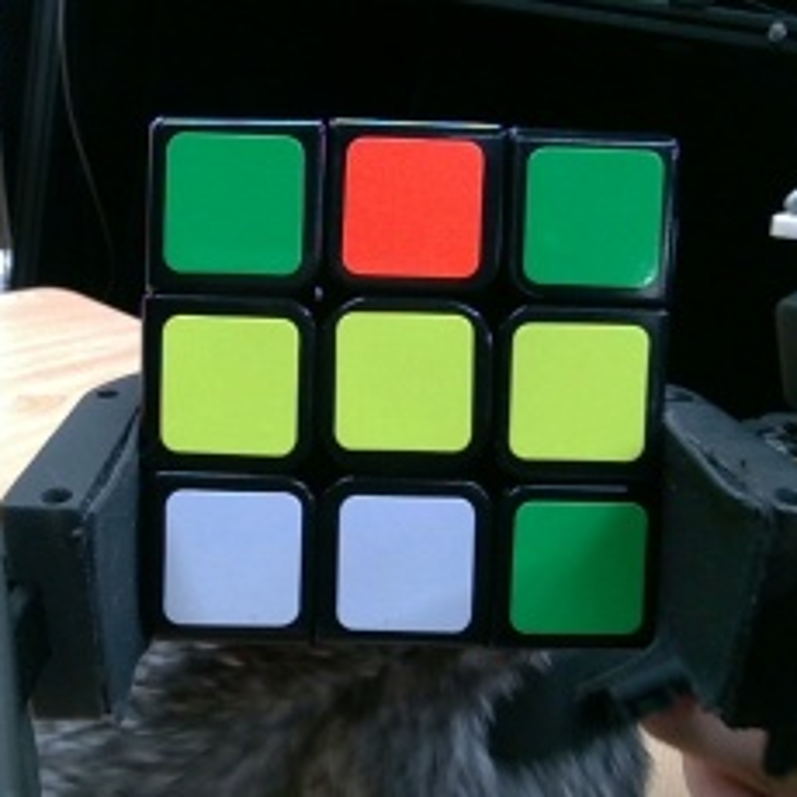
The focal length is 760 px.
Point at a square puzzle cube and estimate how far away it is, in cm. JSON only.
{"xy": [414, 268], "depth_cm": 8.6}
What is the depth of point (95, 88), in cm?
145.0
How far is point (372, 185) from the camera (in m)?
0.085
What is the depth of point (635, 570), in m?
0.087
